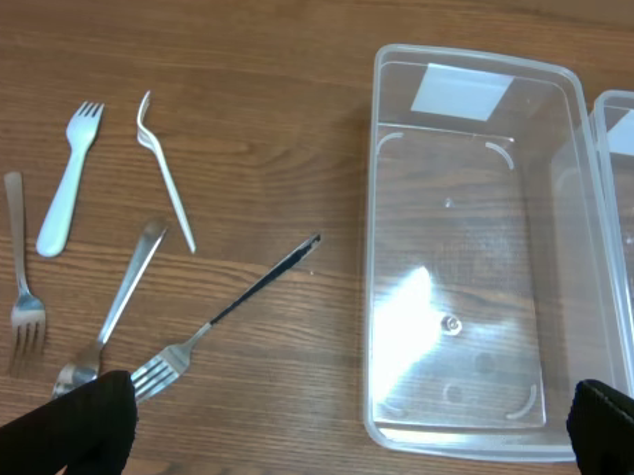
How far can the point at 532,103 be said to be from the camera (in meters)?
0.41

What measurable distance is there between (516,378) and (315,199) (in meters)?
0.24

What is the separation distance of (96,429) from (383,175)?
38.3 cm

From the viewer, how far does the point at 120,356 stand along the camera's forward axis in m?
0.37

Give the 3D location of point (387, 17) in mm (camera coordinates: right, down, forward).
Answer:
(83, -261, 519)

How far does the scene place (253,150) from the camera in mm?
442

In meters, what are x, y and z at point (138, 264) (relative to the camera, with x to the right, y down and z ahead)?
(-0.151, 0.023, 0.393)

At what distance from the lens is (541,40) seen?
0.52 m

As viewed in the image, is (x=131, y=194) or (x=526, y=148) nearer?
(x=131, y=194)

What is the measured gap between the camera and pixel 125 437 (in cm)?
9.6

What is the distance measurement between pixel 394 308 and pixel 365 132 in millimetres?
184

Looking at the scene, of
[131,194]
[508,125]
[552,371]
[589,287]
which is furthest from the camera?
[508,125]

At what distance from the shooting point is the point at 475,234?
1.389ft

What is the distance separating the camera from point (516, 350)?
384mm

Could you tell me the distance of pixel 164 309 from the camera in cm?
38.1

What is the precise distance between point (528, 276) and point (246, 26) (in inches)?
15.70

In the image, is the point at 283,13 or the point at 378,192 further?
the point at 283,13

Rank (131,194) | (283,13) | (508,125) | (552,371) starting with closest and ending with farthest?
(552,371) < (131,194) < (508,125) < (283,13)

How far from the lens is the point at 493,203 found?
43.6 centimetres

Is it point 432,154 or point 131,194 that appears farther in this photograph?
point 432,154

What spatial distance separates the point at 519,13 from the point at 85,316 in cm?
58.3

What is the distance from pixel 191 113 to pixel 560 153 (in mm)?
356

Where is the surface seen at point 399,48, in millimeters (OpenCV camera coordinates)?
(70, -160, 371)
